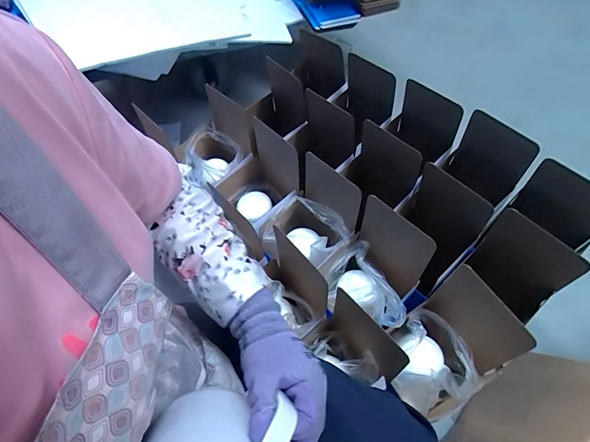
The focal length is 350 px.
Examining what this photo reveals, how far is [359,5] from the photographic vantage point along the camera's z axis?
118.5cm

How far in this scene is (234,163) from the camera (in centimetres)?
79.8

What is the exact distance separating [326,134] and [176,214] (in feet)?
1.72

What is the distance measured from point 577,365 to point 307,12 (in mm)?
1224

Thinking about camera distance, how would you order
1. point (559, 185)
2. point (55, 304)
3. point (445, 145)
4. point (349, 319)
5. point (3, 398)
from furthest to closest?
point (445, 145), point (559, 185), point (349, 319), point (55, 304), point (3, 398)

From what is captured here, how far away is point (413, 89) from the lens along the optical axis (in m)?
0.74

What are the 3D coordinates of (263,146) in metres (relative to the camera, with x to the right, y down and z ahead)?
(-0.068, -0.156, 0.754)

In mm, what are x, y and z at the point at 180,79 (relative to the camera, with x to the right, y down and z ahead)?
(-375, -460, 1180)

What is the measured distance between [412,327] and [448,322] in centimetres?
6.6

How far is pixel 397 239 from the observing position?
0.59m

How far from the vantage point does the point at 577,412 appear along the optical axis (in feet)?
1.95

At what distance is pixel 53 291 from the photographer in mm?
205

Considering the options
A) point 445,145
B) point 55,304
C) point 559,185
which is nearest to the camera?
point 55,304

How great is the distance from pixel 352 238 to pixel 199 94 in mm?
829

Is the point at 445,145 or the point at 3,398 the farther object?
the point at 445,145

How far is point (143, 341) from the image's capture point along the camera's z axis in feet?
0.84

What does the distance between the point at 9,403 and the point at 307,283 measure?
17.47 inches

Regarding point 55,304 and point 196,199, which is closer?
point 55,304

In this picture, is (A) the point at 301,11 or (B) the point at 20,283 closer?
(B) the point at 20,283

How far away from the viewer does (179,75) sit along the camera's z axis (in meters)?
1.18

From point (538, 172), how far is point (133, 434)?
2.298 ft

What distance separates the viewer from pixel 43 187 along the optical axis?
187mm

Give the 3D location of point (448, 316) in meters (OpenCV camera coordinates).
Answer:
(0.248, 0.155, 0.570)
